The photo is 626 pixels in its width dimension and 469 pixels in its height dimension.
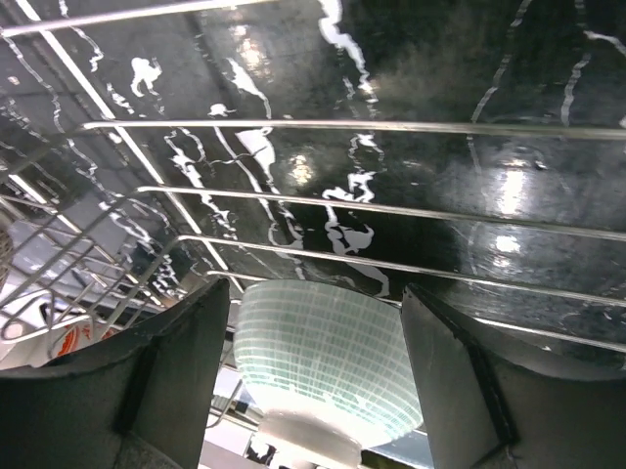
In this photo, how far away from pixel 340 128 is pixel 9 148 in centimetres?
22.3

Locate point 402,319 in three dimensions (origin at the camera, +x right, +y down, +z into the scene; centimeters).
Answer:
(3.3, 3.1, 14.7)

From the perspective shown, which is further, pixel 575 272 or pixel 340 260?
pixel 340 260

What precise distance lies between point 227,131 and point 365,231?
0.07 meters

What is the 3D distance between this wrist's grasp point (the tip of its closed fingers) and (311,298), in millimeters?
14

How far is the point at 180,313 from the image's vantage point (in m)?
0.10

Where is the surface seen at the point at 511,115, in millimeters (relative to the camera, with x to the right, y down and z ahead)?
(53, -34, 104)

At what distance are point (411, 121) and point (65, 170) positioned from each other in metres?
0.21

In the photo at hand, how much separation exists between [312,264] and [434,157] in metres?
0.11

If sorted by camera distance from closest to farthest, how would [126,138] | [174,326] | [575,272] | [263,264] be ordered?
[174,326] < [575,272] < [126,138] < [263,264]

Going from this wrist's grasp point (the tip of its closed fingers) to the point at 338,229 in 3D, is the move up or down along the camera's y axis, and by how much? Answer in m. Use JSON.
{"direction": "up", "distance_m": 0.024}

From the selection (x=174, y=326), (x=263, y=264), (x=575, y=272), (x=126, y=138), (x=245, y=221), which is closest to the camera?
(x=174, y=326)

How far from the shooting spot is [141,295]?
0.41 m

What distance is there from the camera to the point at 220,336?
0.447 ft

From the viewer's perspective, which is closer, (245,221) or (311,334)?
(311,334)

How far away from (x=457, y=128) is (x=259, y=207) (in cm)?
10.2

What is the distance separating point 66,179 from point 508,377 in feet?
0.87

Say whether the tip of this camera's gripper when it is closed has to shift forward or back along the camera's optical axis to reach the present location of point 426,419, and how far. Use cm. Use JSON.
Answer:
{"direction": "back", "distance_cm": 3.4}

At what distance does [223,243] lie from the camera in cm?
23.5

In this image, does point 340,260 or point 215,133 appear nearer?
point 215,133

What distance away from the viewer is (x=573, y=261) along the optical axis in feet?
0.46

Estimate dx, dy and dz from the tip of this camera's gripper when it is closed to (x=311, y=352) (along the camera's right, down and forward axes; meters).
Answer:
(0.000, 0.027, 0.008)

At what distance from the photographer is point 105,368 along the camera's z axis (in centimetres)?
6.6

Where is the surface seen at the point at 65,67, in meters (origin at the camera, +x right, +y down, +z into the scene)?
(-0.101, -0.069, 0.152)

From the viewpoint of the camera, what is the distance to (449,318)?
0.333 ft

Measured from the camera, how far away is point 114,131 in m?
0.18

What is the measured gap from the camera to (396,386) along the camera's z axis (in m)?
0.15
